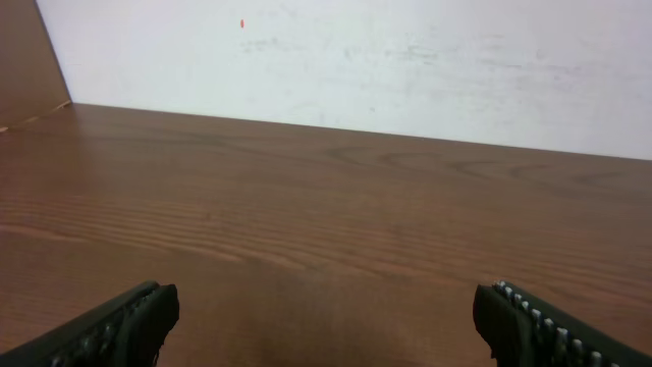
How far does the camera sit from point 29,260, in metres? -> 0.308 metres
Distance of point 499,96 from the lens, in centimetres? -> 55.7 centimetres
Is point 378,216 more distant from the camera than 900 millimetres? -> No
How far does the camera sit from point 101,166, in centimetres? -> 45.4 centimetres
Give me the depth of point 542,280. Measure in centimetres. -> 33.1 centimetres
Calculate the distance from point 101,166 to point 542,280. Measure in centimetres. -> 55.7 centimetres
